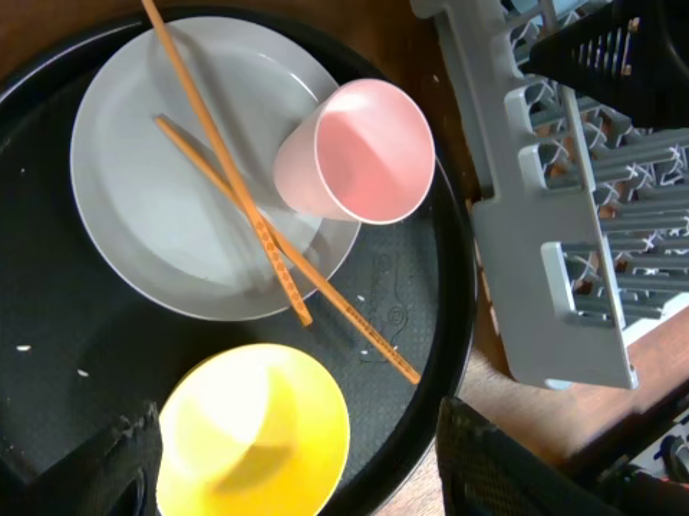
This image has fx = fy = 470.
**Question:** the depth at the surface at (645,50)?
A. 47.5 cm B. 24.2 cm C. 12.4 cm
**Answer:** B

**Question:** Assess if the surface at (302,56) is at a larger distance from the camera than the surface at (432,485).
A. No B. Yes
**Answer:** A

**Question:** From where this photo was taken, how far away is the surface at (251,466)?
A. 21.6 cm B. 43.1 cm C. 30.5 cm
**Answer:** C

